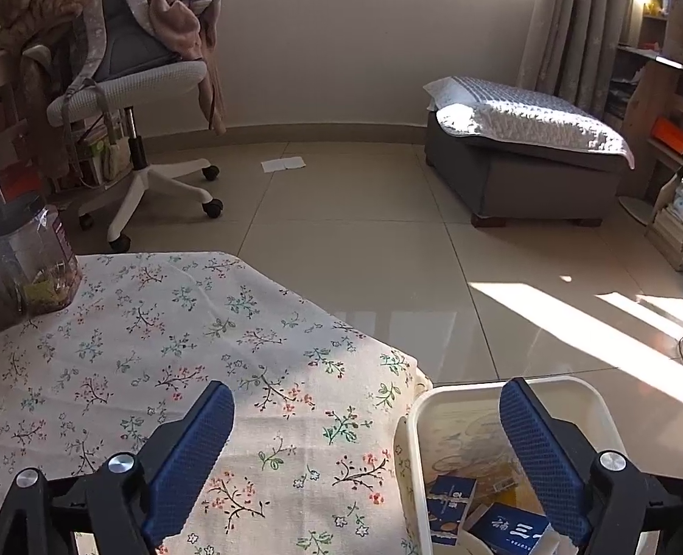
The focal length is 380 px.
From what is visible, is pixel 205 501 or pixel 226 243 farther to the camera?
pixel 226 243

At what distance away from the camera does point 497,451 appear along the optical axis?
1.381 feet

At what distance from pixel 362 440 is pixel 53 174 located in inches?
49.95

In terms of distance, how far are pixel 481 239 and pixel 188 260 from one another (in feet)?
2.718

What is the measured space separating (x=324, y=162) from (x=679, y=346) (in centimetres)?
141.2

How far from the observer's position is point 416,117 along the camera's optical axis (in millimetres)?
1650

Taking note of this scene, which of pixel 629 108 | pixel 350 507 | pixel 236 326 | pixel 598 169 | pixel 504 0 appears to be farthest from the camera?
pixel 504 0

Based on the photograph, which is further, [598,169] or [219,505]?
[598,169]

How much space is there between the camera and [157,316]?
0.434 m

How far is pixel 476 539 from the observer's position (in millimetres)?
342

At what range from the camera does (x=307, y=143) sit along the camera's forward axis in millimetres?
1676

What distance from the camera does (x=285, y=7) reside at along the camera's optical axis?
4.393ft

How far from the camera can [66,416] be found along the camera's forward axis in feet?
1.024

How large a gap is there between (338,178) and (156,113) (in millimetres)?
1101

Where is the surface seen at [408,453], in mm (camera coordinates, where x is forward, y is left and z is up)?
(311, -59, -160)

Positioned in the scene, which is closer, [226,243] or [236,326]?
[236,326]

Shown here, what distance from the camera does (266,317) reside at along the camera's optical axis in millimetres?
466

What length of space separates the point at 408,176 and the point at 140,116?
1414 mm

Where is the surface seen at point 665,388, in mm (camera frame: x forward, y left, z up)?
(588, -731, -252)

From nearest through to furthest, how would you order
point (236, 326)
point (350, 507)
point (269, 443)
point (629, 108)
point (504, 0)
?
point (350, 507)
point (269, 443)
point (236, 326)
point (629, 108)
point (504, 0)

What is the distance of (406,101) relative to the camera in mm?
1603

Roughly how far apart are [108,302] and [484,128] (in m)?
0.953

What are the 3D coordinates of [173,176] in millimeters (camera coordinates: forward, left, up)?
(1212, 600, 357)
